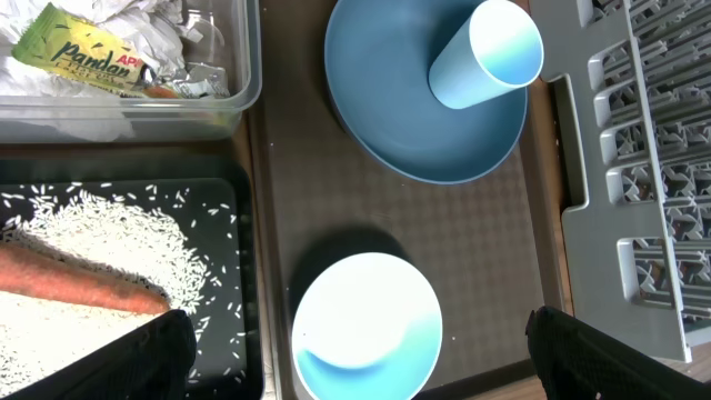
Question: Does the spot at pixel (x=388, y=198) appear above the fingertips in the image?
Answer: Yes.

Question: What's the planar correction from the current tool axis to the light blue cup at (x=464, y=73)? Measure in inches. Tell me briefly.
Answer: Shift 3.6 inches right and 1.4 inches up.

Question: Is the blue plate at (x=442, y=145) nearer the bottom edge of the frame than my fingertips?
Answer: No.

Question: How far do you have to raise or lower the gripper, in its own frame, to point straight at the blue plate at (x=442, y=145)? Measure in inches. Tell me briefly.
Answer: Move the gripper 1.4 inches down.

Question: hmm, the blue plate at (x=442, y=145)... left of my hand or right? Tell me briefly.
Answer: My answer: right.

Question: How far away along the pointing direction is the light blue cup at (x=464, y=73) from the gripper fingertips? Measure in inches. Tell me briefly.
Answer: I'd say 9.8 inches.

